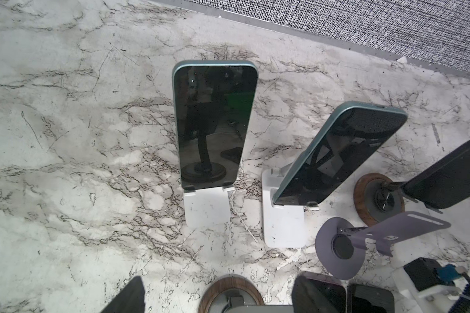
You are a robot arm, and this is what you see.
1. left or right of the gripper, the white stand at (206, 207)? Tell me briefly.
Left, that's it.
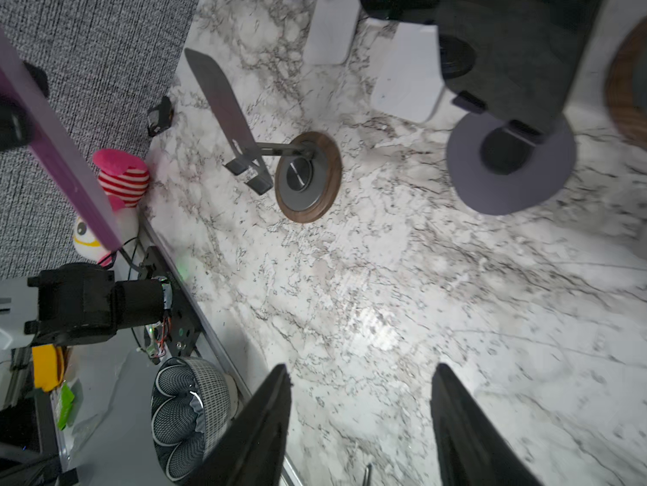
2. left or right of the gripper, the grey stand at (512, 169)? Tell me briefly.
Right, that's it.
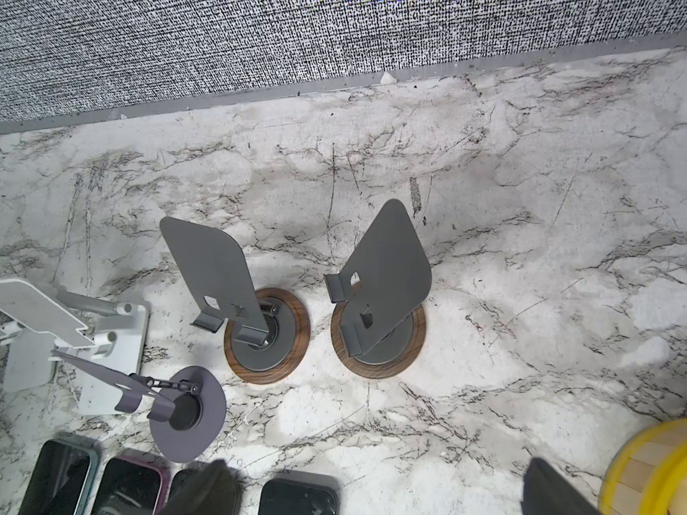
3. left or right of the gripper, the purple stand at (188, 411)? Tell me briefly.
Left, that's it.
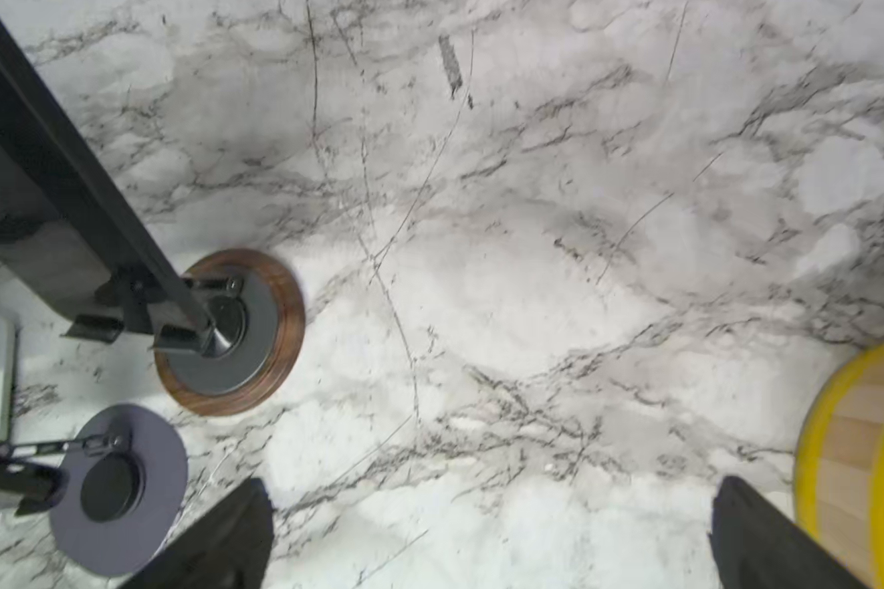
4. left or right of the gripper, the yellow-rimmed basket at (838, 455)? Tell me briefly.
Right, that's it.
